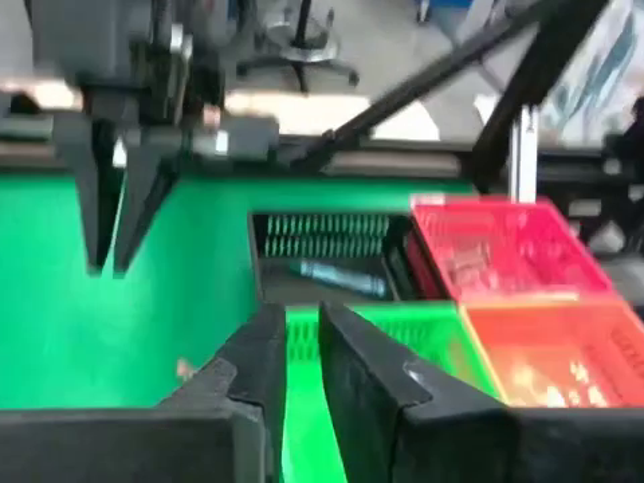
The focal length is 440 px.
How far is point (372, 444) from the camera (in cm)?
6.9
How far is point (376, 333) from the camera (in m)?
0.084
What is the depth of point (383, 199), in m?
0.493
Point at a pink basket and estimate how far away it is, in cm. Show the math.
Pixel: (503, 250)
Edges: (408, 249), (584, 247)
Size in pixels = √((584 - 408)² + (249 - 247)²) = 176 px
Real size ≈ 16.3 cm
Depth = focal length × real size / size in pixels = 440 × 16.3 / 176 = 40.8 cm
